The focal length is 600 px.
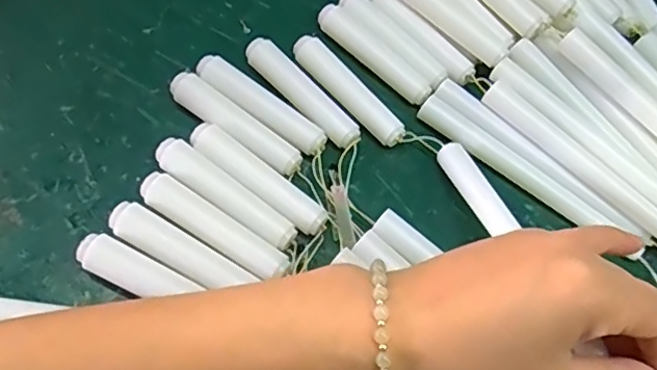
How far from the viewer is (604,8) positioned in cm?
40.1

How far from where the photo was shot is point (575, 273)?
0.21m

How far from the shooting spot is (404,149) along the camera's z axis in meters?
0.36

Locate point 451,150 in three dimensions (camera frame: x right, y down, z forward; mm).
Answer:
(72, -20, 353)

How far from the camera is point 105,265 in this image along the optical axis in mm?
308

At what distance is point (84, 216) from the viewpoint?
32.7cm

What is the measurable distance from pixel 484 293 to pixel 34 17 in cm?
33.0

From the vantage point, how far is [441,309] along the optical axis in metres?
0.22

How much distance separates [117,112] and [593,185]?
0.933 ft

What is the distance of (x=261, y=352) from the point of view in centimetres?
21.9

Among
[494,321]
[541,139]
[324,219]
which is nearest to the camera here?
[494,321]

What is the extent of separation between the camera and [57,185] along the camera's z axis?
1.091ft

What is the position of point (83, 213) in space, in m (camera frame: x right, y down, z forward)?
(-0.133, 0.016, 0.328)

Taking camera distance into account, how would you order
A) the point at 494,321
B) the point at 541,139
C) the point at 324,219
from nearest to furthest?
the point at 494,321, the point at 324,219, the point at 541,139

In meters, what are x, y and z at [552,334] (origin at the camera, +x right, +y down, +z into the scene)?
(0.078, 0.052, 0.209)

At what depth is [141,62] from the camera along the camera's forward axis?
38.3cm

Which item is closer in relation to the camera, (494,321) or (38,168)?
(494,321)

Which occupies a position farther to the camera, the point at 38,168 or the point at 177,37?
the point at 177,37

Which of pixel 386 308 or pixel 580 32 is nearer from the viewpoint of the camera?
pixel 386 308

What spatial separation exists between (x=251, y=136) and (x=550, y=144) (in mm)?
177

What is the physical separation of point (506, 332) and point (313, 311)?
0.230ft

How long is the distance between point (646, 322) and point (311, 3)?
29.0cm

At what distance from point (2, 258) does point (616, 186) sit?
0.34m
